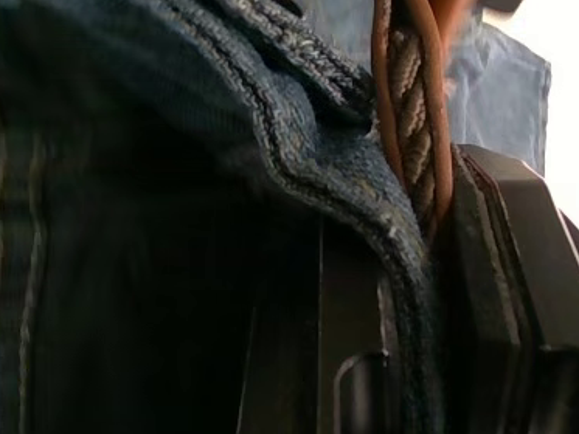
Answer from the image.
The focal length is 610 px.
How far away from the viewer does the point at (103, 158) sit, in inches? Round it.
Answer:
Maybe 4 in.
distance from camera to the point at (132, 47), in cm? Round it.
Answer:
Depth: 8 cm.
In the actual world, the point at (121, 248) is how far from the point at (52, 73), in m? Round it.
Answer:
Roughly 0.03 m in a straight line.
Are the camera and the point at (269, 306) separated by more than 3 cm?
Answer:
Yes
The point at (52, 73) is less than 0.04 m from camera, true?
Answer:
No
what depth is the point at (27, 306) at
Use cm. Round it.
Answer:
Approximately 9 cm.
